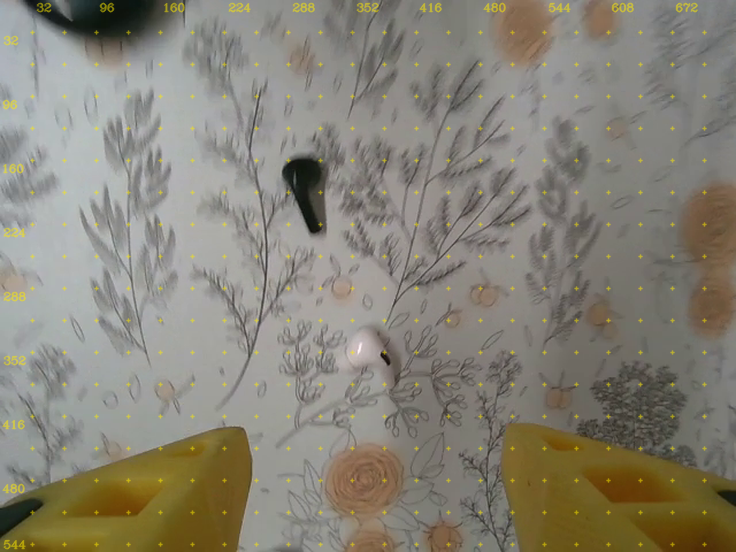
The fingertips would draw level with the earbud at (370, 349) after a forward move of 10.3 cm.
